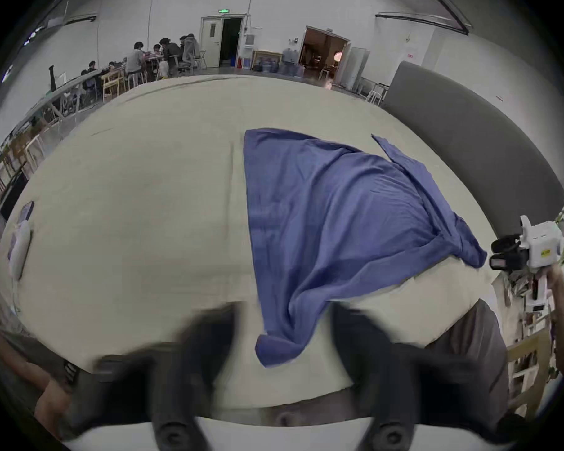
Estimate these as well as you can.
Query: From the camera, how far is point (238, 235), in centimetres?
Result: Depth: 20.7 centimetres.
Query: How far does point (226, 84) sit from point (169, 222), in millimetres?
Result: Roughly 819 millimetres in a straight line.
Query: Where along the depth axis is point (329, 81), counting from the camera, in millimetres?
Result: Somewhere near 5352 millimetres.
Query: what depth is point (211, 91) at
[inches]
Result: Somewhere near 21.6 inches.
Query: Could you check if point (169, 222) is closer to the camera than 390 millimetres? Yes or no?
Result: Yes
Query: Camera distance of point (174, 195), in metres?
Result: It's about 0.220 metres away.
